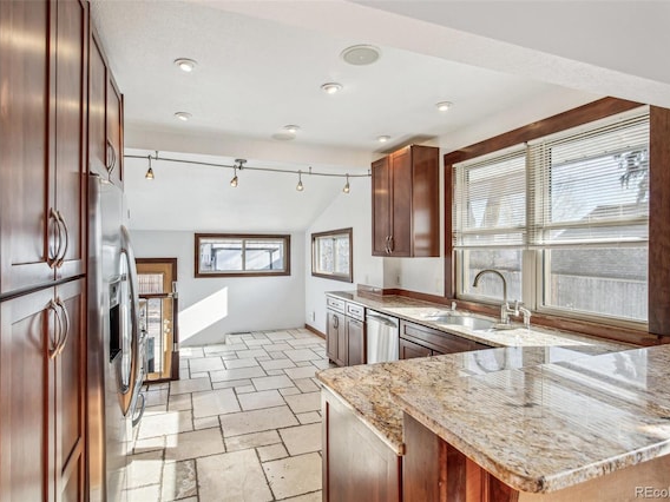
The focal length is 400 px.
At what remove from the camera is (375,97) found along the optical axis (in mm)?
2792

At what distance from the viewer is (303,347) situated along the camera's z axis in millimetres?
5994

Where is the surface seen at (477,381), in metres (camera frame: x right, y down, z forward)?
(0.44, 0.41, 1.24)

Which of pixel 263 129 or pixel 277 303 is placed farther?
pixel 277 303

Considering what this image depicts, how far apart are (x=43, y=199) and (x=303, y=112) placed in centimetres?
238

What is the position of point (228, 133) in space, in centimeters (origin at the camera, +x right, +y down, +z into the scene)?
(-98, -108, 364)

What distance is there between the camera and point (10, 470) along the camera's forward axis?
0.76m

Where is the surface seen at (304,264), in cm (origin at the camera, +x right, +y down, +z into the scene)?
(-56, 25, 728)

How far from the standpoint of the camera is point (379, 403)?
144 cm

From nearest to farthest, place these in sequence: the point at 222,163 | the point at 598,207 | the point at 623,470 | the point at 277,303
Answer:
the point at 623,470
the point at 598,207
the point at 222,163
the point at 277,303

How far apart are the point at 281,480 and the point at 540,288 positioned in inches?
88.8

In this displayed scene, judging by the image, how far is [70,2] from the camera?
1275 millimetres

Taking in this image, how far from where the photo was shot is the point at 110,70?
2055mm

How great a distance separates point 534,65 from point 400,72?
1120 mm

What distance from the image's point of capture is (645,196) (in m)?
2.24

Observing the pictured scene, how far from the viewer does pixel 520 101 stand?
9.63 ft

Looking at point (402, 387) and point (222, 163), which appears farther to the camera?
point (222, 163)

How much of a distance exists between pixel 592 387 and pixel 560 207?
1911 millimetres

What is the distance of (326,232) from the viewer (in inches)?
253

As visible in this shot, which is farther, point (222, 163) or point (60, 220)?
point (222, 163)

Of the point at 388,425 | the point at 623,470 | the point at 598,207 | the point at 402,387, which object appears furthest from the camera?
the point at 598,207

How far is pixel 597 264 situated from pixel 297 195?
13.4ft

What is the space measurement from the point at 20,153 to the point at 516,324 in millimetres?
2996
